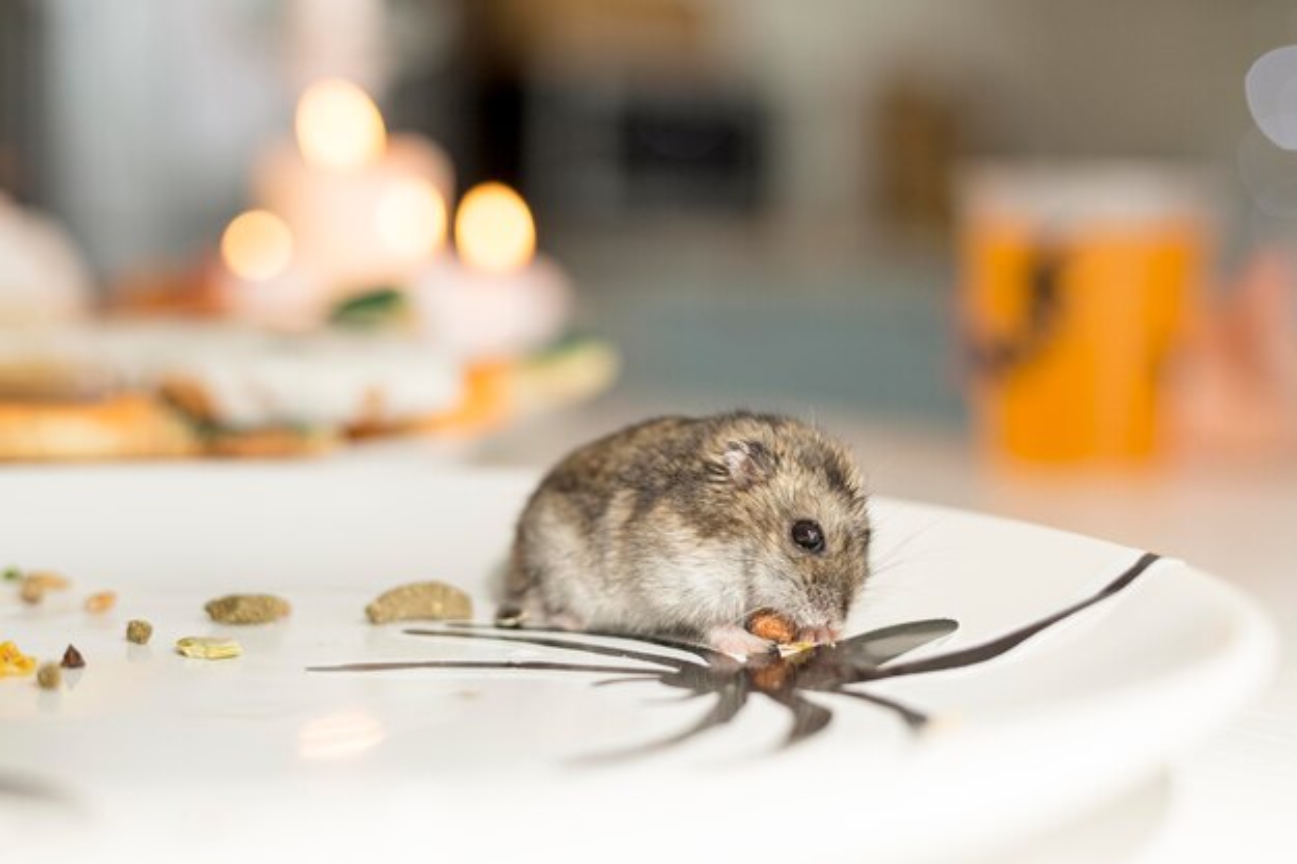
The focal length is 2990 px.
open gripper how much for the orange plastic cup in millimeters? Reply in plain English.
I'd estimate 70 millimeters.
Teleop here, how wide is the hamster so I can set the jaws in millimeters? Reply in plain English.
I'd estimate 44 millimeters.
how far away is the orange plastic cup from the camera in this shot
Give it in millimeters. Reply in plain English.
The camera is 914 millimeters from the orange plastic cup.
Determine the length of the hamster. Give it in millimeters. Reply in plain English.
I'd put the hamster at 69 millimeters.
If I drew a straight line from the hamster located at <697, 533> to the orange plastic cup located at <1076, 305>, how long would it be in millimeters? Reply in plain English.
Just about 371 millimeters.
